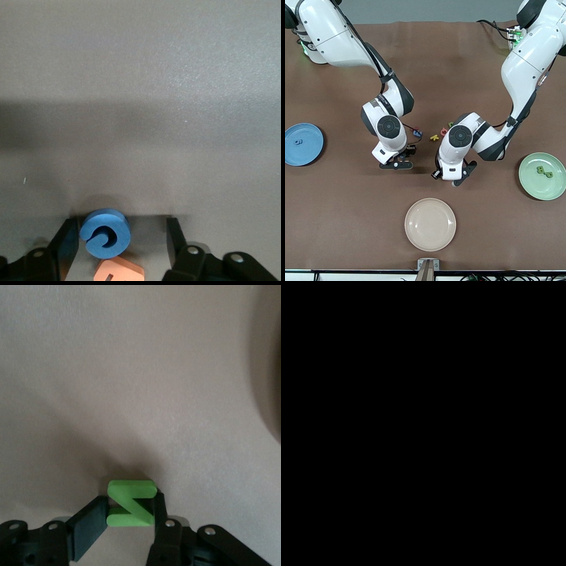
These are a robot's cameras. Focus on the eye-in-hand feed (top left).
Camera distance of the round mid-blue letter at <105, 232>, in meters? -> 0.148 meters
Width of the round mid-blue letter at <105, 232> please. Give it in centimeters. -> 3.0 centimeters
